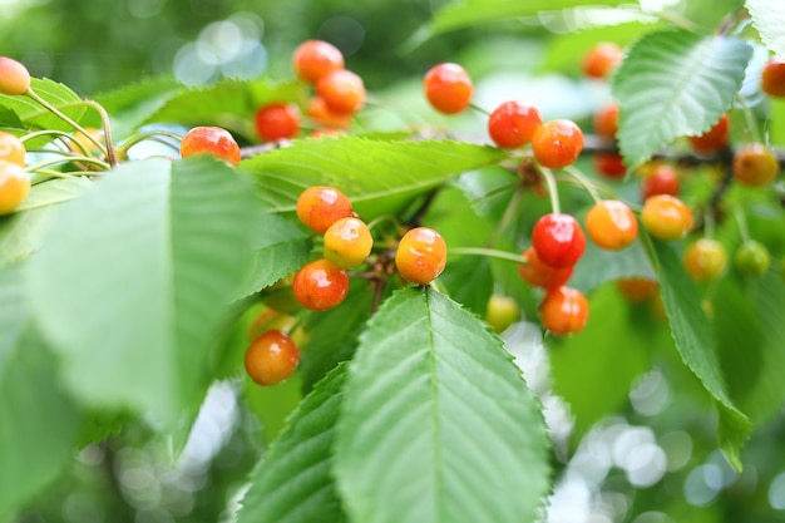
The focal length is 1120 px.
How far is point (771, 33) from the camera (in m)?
0.379
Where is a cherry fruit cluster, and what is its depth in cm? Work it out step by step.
Location: (324, 99)
Edge pixels: (262, 141), (345, 68)
Apparent size = √((345 − 262)² + (141 − 68)²) = 111 px
Physical size ≈ 5.0 cm
Depth = focal length × physical size / apparent size = 1120 × 5.0 / 111 = 50.5 cm
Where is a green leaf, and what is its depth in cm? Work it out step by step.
Location: (143, 281)
Edge pixels: (95, 406), (191, 161)
Apparent size = √((191 − 95)² + (406 − 161)²) = 263 px
Physical size ≈ 6.3 cm
Depth = focal length × physical size / apparent size = 1120 × 6.3 / 263 = 26.8 cm
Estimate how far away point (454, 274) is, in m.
0.430
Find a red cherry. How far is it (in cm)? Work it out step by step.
Location: (558, 240)
Edge pixels: (542, 216), (574, 264)
Apparent size = √((574 − 542)² + (264 − 216)²) = 58 px
Physical size ≈ 2.0 cm
Depth = focal length × physical size / apparent size = 1120 × 2.0 / 58 = 38.6 cm
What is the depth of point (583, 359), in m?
0.567
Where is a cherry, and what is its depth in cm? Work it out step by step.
Location: (210, 143)
Edge pixels: (183, 139), (238, 148)
Apparent size = √((238 − 183)² + (148 − 139)²) = 56 px
Physical size ≈ 1.7 cm
Depth = focal length × physical size / apparent size = 1120 × 1.7 / 56 = 34.0 cm
